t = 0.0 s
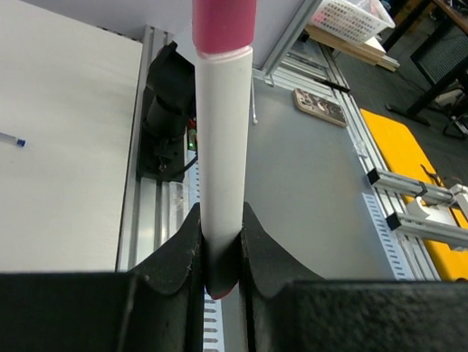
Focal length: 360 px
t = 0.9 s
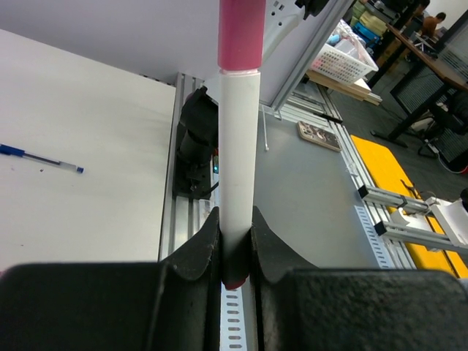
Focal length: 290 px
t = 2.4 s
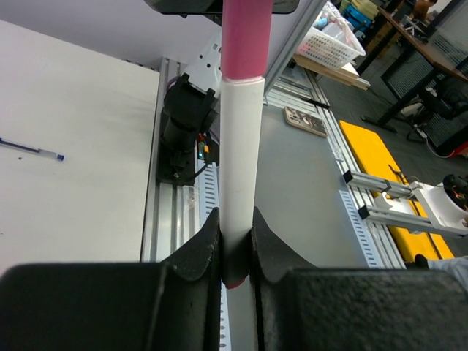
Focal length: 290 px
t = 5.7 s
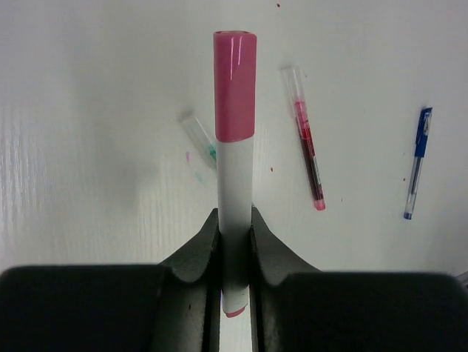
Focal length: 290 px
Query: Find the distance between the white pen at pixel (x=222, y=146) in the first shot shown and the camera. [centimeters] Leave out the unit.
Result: 9.0
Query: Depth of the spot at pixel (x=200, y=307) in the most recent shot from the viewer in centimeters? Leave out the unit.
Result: 5.9
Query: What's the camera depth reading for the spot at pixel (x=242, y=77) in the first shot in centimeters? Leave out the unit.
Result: 8.0
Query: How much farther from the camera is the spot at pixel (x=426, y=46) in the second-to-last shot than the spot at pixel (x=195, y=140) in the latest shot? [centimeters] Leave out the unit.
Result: 294.1
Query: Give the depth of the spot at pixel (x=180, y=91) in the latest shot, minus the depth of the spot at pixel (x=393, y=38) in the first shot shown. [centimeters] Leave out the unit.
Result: -386.4
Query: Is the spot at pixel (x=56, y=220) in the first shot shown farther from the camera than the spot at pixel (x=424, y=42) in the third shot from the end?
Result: No
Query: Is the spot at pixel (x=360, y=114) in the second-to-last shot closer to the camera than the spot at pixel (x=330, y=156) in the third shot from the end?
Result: No
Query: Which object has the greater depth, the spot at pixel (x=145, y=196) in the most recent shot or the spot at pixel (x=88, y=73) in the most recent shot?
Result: spot at pixel (x=145, y=196) in the most recent shot
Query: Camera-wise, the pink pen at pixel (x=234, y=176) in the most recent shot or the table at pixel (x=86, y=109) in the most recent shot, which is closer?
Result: pink pen
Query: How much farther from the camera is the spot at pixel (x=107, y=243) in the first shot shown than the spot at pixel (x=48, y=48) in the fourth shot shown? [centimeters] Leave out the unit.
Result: 25.5
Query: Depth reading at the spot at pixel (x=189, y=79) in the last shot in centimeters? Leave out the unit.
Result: 21.1
